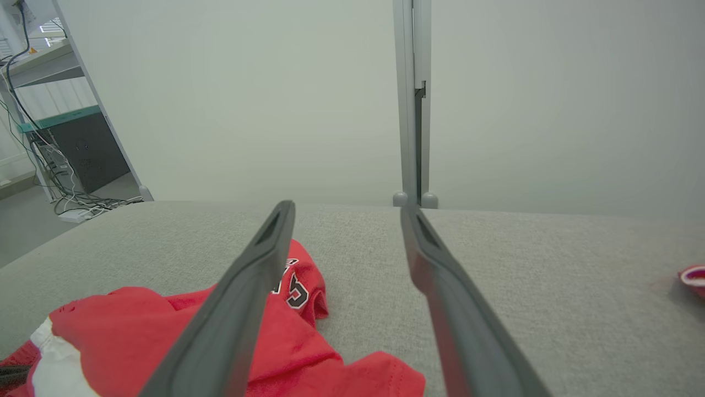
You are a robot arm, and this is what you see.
distance from camera to the spot at pixel (344, 122): 65.5cm
sensor-to-spot at pixel (255, 93) distance: 69.2cm
the spot at pixel (258, 284) range from camera: 7.4cm
estimated 3D distance, the spot at pixel (294, 355) to the spot at pixel (629, 260): 32.0cm
distance the spot at pixel (107, 380) to the spot at pixel (258, 284): 14.5cm
closer one (the spot at pixel (294, 355), the spot at pixel (442, 165)): The spot at pixel (294, 355)
camera distance the spot at pixel (629, 260) minus the spot at pixel (107, 380): 11.4cm
